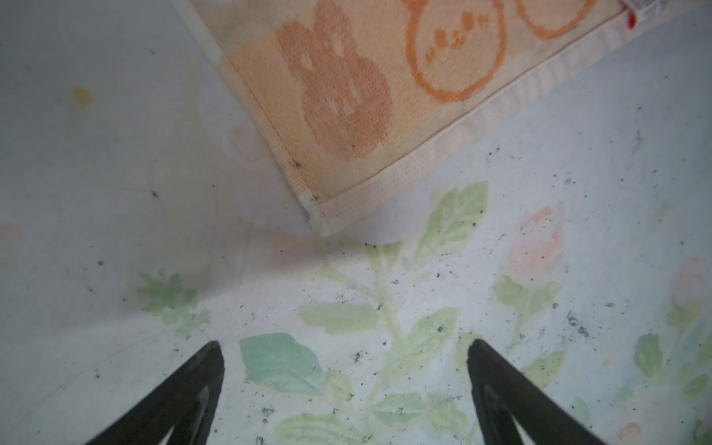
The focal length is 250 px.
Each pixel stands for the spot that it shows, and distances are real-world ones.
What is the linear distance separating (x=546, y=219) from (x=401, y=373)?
0.402 feet

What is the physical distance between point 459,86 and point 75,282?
0.614 ft

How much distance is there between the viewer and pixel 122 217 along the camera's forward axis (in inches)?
4.02

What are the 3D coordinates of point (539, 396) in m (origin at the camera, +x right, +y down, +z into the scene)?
(0.052, 0.046, 0.067)

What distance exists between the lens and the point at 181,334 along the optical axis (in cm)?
11.7

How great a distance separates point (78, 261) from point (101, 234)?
0.01 meters

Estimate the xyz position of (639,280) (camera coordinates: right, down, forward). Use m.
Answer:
(0.211, 0.044, 0.180)

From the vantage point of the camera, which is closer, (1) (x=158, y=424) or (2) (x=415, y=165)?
(1) (x=158, y=424)

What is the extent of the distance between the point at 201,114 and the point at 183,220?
0.04m

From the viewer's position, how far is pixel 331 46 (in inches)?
4.14

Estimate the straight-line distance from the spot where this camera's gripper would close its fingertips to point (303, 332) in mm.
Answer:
43

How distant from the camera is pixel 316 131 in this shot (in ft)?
0.36

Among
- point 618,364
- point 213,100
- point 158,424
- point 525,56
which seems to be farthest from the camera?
point 618,364

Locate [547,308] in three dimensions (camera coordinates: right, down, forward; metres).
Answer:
(0.133, 0.058, 0.166)

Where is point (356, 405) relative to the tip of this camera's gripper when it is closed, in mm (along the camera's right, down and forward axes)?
(6, 55, 54)

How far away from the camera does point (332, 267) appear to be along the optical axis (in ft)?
0.41

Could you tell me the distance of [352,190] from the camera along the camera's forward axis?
120mm

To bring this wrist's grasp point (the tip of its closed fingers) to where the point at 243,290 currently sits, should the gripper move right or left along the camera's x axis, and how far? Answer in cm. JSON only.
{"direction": "left", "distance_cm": 4.9}

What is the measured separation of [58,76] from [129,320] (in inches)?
3.66

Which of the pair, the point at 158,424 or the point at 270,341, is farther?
the point at 270,341

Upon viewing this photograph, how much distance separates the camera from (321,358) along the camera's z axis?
13.6 centimetres

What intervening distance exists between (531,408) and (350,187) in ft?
0.30

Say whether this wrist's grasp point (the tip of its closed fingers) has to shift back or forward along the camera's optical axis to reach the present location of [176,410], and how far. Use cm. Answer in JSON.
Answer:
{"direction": "back", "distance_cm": 2.4}

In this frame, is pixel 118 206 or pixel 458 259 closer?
pixel 118 206

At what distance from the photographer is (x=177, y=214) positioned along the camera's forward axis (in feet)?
0.35

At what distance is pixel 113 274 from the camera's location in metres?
0.11

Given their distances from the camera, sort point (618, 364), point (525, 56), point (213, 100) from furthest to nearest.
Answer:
point (618, 364) → point (525, 56) → point (213, 100)
